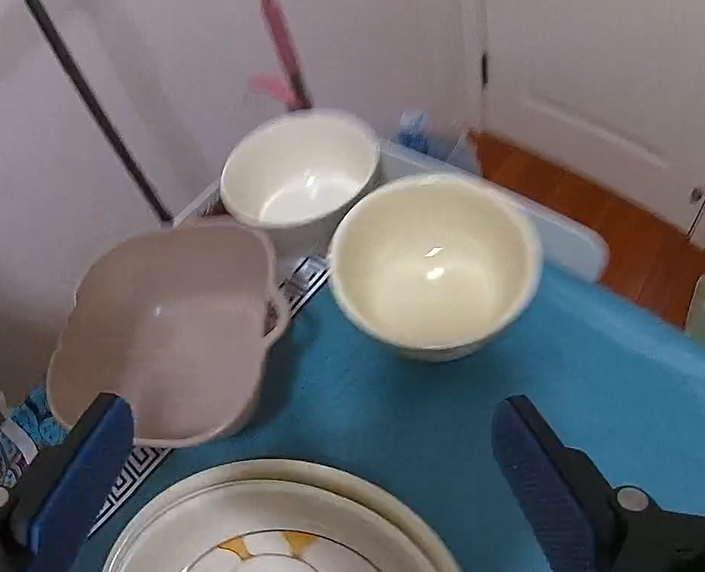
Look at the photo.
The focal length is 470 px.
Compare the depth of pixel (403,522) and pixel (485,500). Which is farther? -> pixel (485,500)
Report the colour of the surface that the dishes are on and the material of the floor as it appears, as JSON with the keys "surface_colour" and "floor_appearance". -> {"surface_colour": "teal blue", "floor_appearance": "reddish-brown wood"}
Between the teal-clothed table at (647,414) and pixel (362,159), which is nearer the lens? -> the teal-clothed table at (647,414)
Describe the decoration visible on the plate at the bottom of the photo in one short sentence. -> The plate has yellow-orange patches and thin dark curved lines on a pale background.
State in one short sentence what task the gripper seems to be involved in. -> The gripper seems to be picking up or arranging bowls and dishes on a table.
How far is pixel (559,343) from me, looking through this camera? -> ~27.0 cm
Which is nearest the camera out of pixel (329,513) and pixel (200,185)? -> pixel (329,513)
